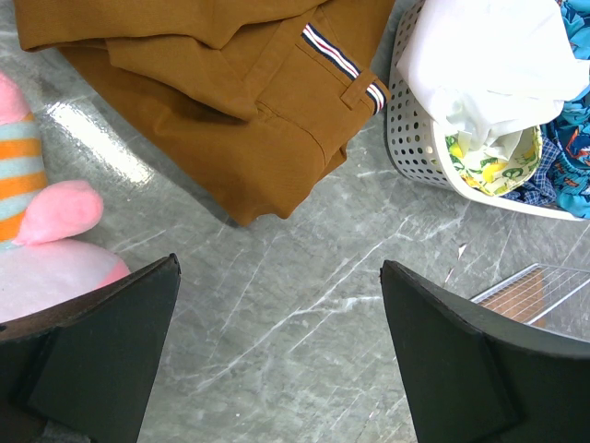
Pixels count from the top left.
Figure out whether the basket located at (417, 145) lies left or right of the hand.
Right
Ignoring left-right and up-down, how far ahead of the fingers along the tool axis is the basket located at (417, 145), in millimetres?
188 mm
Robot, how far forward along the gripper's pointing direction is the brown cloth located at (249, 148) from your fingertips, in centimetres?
10.1 cm
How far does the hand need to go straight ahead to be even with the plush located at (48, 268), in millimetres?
13 mm
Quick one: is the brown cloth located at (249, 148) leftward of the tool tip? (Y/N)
Y
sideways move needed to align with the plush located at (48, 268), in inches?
Left 4.6 in
